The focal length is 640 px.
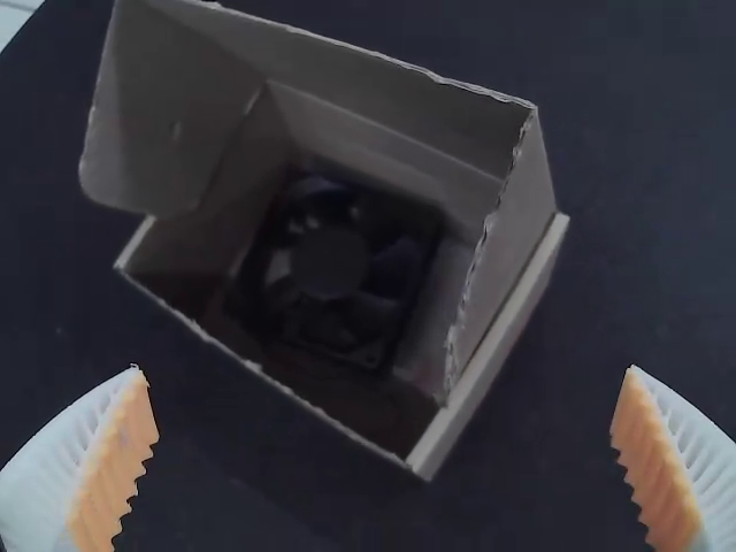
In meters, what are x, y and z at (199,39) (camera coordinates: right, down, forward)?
(-0.081, -0.114, 0.258)

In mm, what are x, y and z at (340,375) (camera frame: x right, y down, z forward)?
(-20, 47, 349)

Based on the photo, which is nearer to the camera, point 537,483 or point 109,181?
point 109,181

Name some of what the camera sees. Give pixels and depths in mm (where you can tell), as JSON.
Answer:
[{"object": "box", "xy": [489, 299]}, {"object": "fan", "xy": [328, 282], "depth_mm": 341}]

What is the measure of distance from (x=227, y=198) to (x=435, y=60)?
0.626 ft

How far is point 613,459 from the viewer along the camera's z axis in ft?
1.024

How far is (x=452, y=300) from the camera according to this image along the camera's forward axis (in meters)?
0.356

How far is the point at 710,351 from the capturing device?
1.064 ft

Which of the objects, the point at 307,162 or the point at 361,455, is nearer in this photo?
the point at 361,455

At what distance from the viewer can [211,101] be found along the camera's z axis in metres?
0.290

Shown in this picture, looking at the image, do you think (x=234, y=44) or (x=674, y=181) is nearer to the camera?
(x=234, y=44)

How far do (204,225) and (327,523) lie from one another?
0.576ft

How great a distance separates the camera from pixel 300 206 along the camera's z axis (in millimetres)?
368

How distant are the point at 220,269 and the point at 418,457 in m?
0.182

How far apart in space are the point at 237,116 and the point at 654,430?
0.270 meters

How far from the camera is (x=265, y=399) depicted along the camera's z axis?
35.3 centimetres

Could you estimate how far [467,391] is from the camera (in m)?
0.249

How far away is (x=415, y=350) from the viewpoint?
34.8 cm
